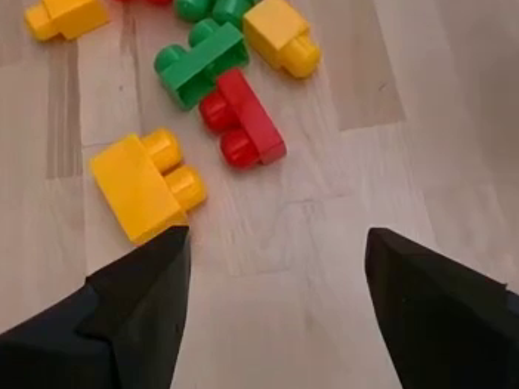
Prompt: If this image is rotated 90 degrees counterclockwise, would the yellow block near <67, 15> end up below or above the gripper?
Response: Below.

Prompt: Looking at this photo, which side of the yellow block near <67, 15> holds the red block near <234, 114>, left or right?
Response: Right.

